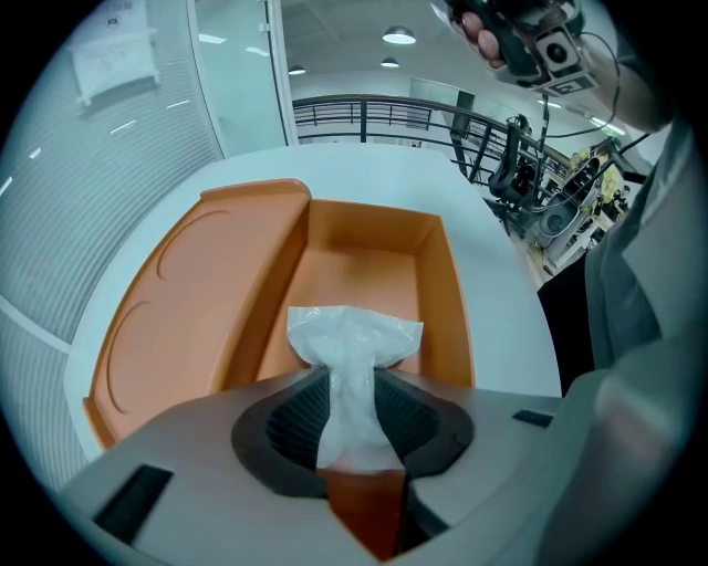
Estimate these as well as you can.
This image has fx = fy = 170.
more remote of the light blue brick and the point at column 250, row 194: not in view
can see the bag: YES
